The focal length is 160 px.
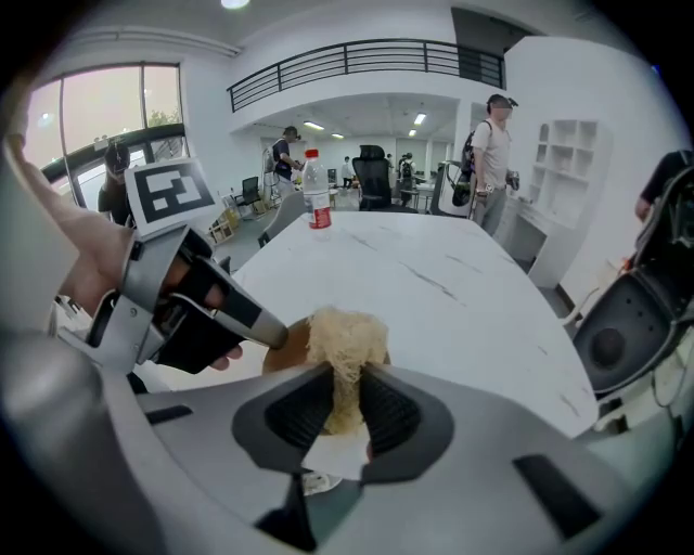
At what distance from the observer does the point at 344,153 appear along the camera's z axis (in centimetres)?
438.5

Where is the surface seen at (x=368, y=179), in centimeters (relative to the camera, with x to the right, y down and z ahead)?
(19.3, -110.5, 162.0)

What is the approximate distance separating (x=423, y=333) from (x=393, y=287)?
0.098m

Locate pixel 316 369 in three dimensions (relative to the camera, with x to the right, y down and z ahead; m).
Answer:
(-0.021, 0.055, 0.092)

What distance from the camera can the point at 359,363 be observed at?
0.097 meters

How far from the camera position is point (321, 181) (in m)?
0.354

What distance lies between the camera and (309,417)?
72 millimetres

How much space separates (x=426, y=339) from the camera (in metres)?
0.199

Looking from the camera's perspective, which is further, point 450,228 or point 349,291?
point 450,228

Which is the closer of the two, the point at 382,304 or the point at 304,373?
the point at 304,373

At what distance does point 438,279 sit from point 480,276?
0.343 ft

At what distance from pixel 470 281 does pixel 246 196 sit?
409.7 cm

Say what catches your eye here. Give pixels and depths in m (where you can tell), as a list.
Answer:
- bowl [279,359]
- scrubber [347,330]: 0.107 m

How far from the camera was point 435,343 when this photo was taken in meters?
0.194

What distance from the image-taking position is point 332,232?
0.478 m

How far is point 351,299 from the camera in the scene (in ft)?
0.864

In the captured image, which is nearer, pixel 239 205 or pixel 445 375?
pixel 445 375

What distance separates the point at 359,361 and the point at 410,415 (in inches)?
1.88
